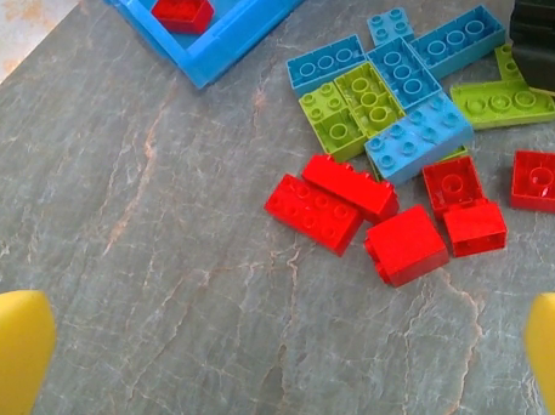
### If a tool sits on the left side of the light blue studded brick at <435, 129> in the camera's view and pushes it sideways, will the light blue studded brick at <435, 129> move away from the gripper?
yes

### In the camera's view, shifting the gripper which way, left or right, would widen the sideways gap to the red lego at <550, 183>?
left

### Someone meant to say 'the right one' of the light blue studded brick at <435, 129> and the red lego at <550, 183>, as the camera sees them, but said 'the left one' by mistake. Which did they intend, the red lego at <550, 183> or the light blue studded brick at <435, 129>?
the red lego

